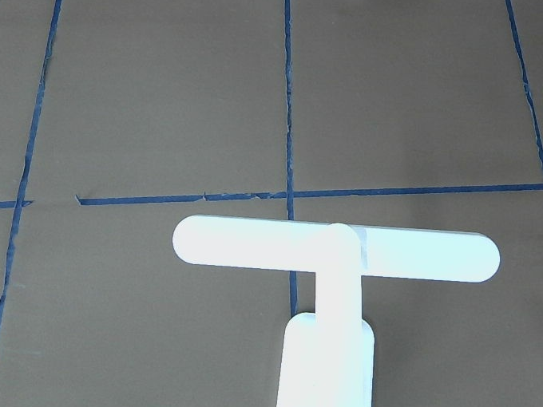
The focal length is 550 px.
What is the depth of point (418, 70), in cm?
93.1
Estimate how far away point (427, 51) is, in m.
0.956
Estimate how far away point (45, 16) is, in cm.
94.9
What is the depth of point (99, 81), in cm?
89.8
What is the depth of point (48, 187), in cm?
82.2
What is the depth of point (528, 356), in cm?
75.4
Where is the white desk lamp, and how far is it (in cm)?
(326, 357), 42.3 cm
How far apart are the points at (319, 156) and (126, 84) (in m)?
0.339
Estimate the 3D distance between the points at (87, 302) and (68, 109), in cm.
30.6
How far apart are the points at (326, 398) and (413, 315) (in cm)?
38.5
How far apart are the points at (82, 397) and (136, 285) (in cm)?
14.9
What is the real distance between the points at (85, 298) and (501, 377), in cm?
57.9
